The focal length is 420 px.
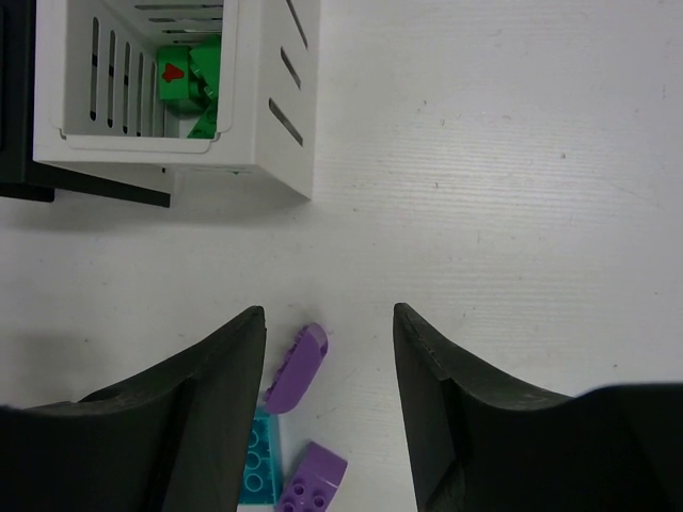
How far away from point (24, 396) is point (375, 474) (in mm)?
291

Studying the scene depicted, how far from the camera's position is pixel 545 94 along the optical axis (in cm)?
28.8

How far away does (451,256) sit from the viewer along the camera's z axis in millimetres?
298

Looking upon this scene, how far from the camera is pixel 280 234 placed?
1.026ft

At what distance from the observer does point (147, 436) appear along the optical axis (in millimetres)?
59

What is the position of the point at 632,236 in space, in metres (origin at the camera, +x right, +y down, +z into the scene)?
(0.196, -0.015, 0.283)

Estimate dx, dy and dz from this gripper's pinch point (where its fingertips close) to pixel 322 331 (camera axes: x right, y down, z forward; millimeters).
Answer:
(-10, 33, 158)

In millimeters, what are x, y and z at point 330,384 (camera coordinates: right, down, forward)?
(-10, 93, 311)

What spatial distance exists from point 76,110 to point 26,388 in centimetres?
26.6

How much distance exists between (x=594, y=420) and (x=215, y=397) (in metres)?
0.074

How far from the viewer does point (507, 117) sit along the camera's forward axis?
0.955 ft

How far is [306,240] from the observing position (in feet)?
1.018

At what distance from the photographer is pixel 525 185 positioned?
0.291 metres

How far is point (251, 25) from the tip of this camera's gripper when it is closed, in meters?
0.128

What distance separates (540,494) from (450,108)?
0.945ft

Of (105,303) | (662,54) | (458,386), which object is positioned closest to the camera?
(458,386)

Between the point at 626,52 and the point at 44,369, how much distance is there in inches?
19.49

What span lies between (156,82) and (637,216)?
12.88 inches

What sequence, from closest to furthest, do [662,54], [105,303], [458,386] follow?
1. [458,386]
2. [662,54]
3. [105,303]

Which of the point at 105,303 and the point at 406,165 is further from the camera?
the point at 105,303

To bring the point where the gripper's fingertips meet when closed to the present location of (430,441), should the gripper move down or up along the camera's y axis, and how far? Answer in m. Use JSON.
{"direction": "down", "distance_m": 0.017}

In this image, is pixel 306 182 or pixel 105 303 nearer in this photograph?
pixel 306 182

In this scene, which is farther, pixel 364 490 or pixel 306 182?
pixel 364 490

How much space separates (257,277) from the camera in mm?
316

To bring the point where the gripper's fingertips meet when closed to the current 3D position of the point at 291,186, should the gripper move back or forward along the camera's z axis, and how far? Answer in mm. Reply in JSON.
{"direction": "forward", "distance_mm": 98}

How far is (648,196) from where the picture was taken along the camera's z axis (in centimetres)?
28.2

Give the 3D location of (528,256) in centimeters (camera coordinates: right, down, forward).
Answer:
(12.9, -0.2, 29.2)
